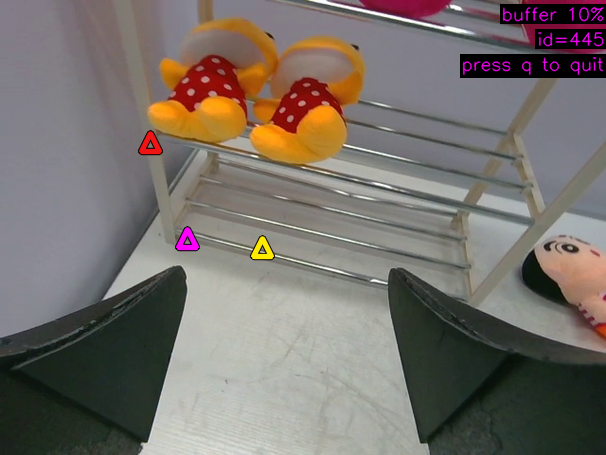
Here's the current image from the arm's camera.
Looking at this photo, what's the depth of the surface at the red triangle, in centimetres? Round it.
41 centimetres.
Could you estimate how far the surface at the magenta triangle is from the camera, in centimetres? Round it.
55 centimetres.
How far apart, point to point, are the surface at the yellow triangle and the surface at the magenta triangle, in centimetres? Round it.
11 centimetres.
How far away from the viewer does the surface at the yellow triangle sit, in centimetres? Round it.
57 centimetres.
